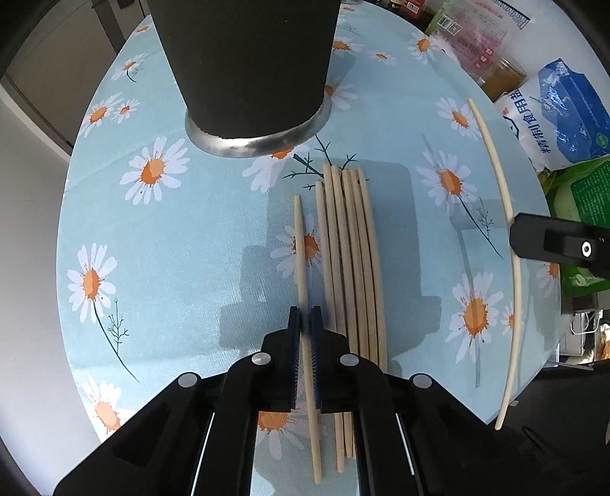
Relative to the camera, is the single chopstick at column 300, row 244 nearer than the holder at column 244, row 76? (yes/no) No
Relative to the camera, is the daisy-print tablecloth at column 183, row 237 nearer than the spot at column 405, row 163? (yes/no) Yes
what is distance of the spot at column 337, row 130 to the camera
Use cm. 15.8 centimetres
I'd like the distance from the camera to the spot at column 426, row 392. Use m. 0.059 metres
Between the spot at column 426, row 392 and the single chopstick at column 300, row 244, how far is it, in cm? 10.2 centimetres
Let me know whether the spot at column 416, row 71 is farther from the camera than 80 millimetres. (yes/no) Yes
